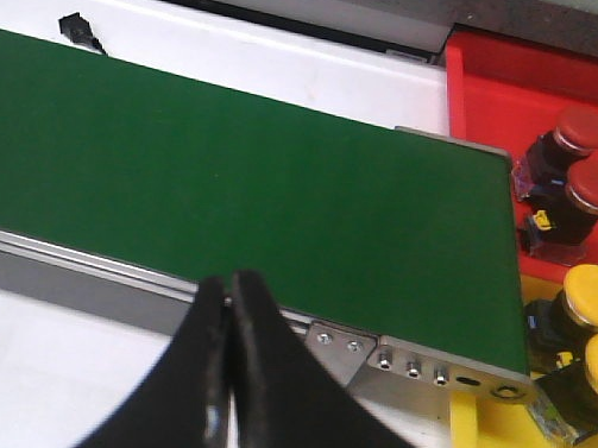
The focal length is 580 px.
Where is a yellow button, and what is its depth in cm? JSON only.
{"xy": [586, 283], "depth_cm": 31.8}
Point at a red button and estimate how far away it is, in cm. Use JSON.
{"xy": [583, 125], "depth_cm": 39.9}
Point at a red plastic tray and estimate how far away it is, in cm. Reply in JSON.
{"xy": [509, 87], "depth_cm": 53.3}
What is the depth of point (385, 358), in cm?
29.2
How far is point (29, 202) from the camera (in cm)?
31.6
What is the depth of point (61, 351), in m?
0.337
